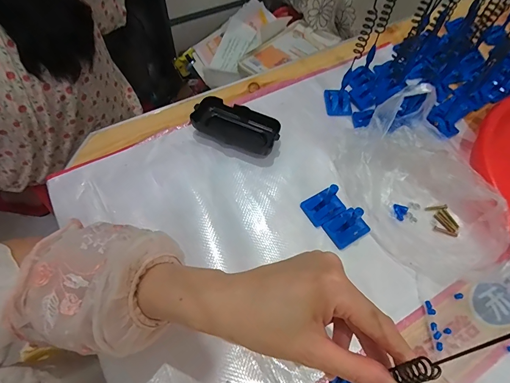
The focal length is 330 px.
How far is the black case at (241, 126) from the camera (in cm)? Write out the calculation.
Opposite edges: (194, 106), (278, 140)
True size ≈ 11.6 cm
Size in the image = √((278 − 194)² + (140 − 106)²) = 91 px
Depth = focal length × true size / size in the image = 330 × 11.6 / 91 = 42.1 cm
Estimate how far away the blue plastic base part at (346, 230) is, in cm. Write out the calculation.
Opposite edges: (326, 234), (363, 210)
True size ≈ 4.7 cm
Size in the image = √((363 − 326)² + (234 − 210)²) = 44 px
Depth = focal length × true size / size in the image = 330 × 4.7 / 44 = 35.2 cm
